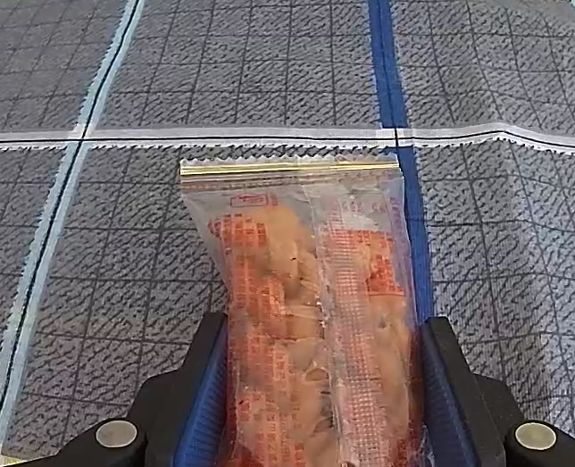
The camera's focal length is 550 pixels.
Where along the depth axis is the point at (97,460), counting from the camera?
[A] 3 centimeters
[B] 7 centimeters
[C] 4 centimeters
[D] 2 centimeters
B
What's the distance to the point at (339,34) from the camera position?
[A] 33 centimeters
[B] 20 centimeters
B
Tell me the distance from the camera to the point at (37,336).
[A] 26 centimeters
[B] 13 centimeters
B
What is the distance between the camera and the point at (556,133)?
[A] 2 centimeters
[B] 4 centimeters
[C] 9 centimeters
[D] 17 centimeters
D
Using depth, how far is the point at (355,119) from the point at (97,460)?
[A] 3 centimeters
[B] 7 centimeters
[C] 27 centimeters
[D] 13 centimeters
D
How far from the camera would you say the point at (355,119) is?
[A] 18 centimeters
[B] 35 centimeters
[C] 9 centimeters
A
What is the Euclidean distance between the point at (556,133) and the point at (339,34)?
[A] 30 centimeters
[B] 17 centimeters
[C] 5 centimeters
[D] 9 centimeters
D
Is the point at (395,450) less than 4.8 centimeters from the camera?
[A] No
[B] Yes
A
